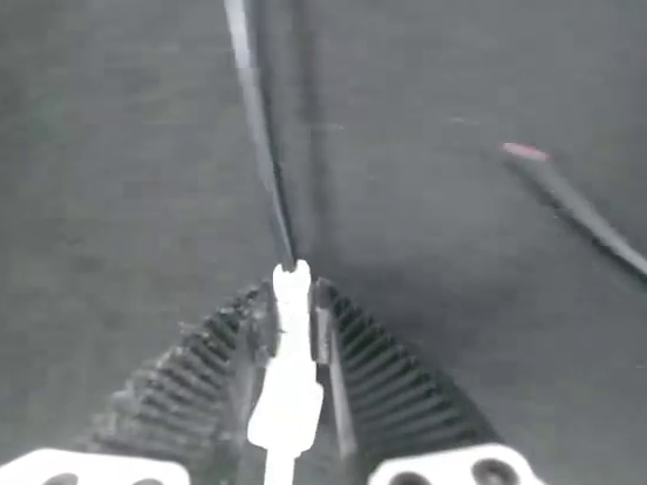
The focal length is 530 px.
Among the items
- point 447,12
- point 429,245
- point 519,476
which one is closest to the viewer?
point 519,476

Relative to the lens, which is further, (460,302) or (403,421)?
(460,302)

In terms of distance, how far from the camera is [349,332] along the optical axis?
0.108 m

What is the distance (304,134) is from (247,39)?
0.022 metres

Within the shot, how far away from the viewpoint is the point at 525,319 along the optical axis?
0.433ft

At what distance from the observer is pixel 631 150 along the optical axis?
0.378 ft

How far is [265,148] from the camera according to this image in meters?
0.115

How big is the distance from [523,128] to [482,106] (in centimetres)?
1.0

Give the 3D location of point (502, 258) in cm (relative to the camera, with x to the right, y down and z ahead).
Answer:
(4.2, 0.4, 12.5)

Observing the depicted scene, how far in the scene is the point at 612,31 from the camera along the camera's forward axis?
0.106m

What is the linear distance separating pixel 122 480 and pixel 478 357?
92 millimetres

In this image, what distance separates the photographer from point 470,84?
110 millimetres

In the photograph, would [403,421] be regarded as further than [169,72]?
No

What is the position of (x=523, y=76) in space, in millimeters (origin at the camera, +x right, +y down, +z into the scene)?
(41, -34, 109)

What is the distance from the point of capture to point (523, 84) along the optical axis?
0.110m

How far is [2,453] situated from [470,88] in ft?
0.513

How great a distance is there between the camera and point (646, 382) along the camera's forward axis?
13.9 cm
